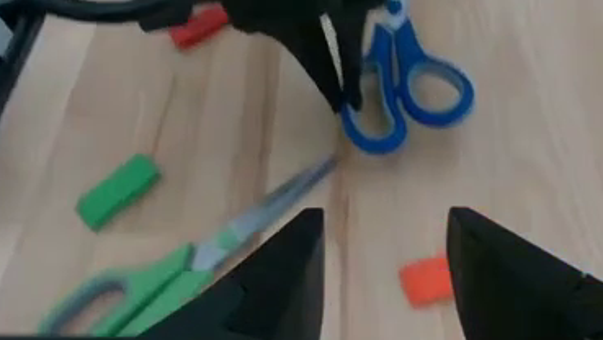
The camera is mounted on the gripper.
Which one is more distant from the lens: pixel 276,74 or pixel 515,205?

pixel 276,74

Pixel 234,161 and pixel 293,28: which of them is farther from the lens?

pixel 234,161

Estimate how far from the lens pixel 160,267 is. Use centimeters. Digits only.

28.2

Which of the two, pixel 281,237 or pixel 319,159, is further from the camera?

pixel 319,159

